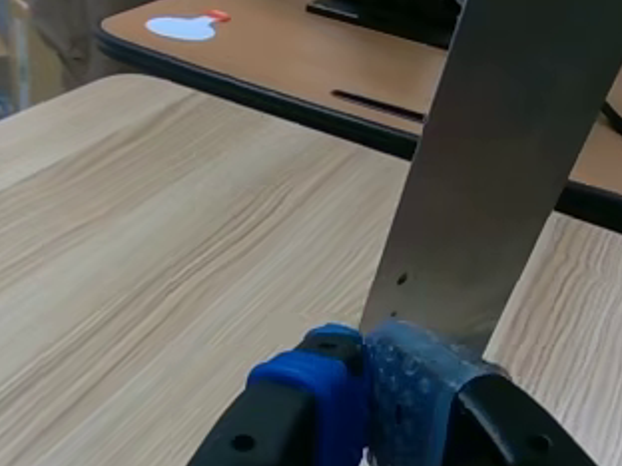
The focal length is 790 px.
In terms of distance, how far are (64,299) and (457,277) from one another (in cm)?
29.2

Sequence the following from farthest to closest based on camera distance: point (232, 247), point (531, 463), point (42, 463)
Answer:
point (232, 247) > point (42, 463) > point (531, 463)

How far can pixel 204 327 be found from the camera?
420mm

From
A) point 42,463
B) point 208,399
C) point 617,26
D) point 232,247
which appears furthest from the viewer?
point 232,247

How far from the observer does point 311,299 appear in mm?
457

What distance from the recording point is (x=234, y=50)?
78.6 centimetres

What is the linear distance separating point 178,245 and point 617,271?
0.975 feet

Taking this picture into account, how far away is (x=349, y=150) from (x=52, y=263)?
27.5 cm

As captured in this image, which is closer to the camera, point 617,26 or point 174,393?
point 617,26

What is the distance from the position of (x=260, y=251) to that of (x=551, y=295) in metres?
0.187

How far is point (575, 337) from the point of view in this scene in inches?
18.26

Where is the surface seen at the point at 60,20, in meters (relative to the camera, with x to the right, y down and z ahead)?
(-0.354, -0.298, 1.146)

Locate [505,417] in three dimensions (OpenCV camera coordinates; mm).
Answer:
(24, 23, 95)

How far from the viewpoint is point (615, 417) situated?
1.328ft

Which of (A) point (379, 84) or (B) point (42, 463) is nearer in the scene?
(B) point (42, 463)

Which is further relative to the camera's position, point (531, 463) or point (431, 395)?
point (431, 395)

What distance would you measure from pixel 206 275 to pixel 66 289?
80mm

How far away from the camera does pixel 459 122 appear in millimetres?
175

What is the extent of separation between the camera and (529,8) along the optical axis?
166 mm

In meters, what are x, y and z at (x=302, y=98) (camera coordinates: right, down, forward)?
(-0.008, -0.116, 0.705)

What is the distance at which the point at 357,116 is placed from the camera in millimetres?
687

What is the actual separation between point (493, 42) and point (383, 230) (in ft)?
1.216

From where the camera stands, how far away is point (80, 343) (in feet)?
1.289
